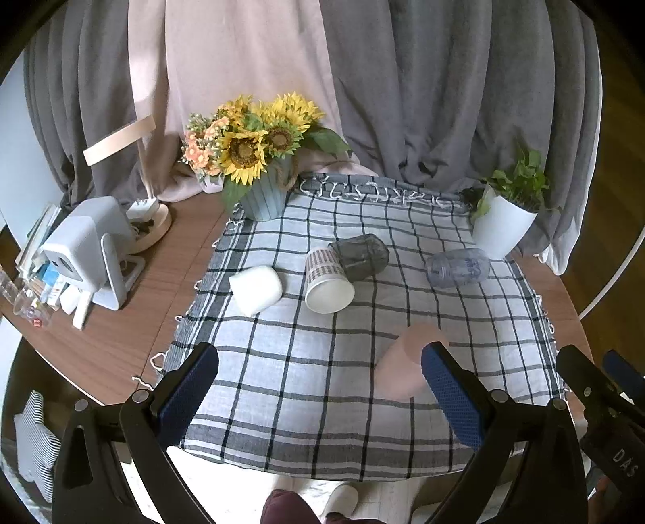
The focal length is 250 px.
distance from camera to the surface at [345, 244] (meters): 0.415
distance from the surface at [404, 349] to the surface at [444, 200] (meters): 0.512
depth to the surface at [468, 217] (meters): 0.569
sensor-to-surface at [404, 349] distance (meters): 0.236
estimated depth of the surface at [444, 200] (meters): 0.588
